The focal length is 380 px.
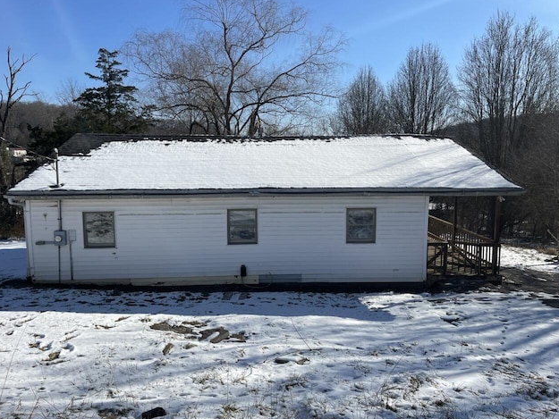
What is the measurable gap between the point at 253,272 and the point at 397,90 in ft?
111

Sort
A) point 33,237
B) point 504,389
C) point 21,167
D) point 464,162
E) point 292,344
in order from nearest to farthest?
point 504,389
point 292,344
point 33,237
point 464,162
point 21,167

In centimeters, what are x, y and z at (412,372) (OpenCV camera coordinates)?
(167, 205, 477)

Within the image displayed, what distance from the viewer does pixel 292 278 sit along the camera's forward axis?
10.2m

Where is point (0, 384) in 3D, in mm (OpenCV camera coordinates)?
(-3027, 1902, 4100)

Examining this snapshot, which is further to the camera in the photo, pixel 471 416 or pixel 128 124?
pixel 128 124

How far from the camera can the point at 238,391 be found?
4108 mm

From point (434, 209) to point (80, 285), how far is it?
2792 cm

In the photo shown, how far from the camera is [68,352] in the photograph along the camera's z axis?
5.03 meters

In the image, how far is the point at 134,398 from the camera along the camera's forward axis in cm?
389

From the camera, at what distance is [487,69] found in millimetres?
31918

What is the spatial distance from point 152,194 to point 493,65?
3278 centimetres

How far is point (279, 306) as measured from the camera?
8.04 m

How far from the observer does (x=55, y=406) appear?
12.0ft

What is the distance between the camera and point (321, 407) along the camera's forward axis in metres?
3.86

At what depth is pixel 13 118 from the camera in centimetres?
3328

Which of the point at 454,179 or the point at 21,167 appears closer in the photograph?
the point at 454,179

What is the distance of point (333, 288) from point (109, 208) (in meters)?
6.12

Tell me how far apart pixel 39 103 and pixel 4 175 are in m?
25.8

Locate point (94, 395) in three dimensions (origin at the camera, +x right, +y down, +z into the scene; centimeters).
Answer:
(-192, 193, 393)

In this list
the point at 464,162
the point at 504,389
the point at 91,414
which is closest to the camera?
the point at 91,414

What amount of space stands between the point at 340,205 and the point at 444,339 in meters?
4.63

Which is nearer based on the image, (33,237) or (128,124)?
(33,237)
